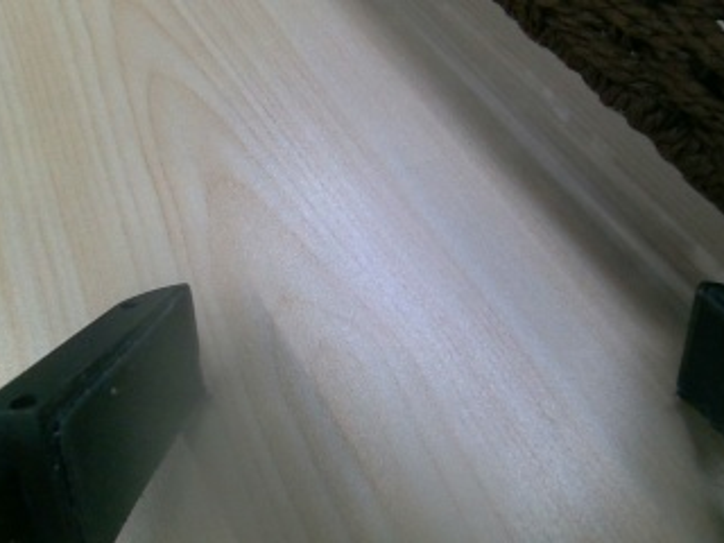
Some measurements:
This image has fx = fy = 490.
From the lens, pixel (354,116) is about 127mm away.
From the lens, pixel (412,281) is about 106mm away.
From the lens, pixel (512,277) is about 105mm away.
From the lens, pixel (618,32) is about 110mm away.
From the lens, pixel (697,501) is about 83mm away.
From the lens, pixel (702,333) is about 74mm away.
